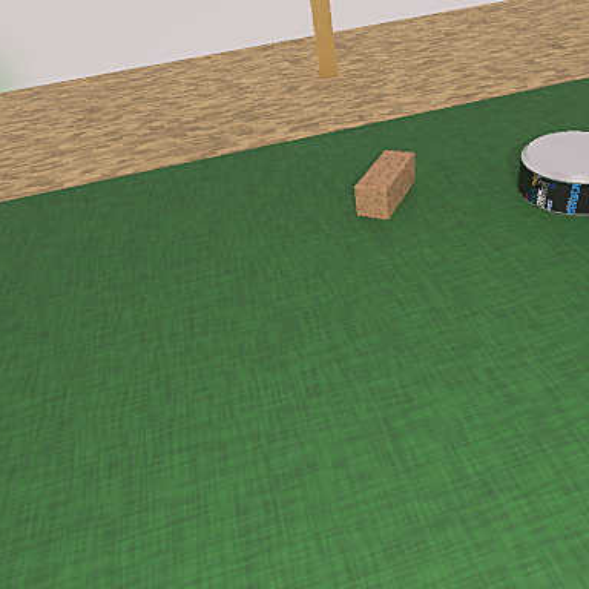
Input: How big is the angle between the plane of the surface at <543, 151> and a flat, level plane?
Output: about 0°
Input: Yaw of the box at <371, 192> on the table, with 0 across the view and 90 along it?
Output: about 61°
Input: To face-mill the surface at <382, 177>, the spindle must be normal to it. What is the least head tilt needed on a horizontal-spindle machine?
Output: about 89°
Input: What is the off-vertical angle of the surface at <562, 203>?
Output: about 0°
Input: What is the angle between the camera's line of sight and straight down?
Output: about 51°
